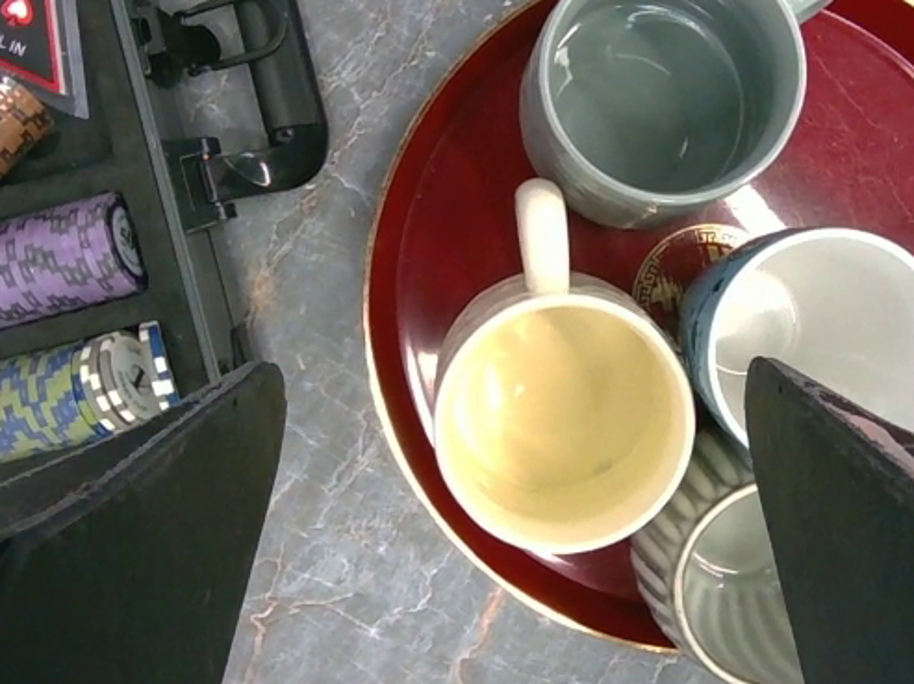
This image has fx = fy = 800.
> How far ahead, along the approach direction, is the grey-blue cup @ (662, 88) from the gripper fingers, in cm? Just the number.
20.7
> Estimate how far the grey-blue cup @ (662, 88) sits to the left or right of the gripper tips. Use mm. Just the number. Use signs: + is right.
66
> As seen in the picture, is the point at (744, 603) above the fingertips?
no
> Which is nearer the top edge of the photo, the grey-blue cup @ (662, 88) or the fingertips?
the grey-blue cup @ (662, 88)
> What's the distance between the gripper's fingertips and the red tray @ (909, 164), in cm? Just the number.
28.3
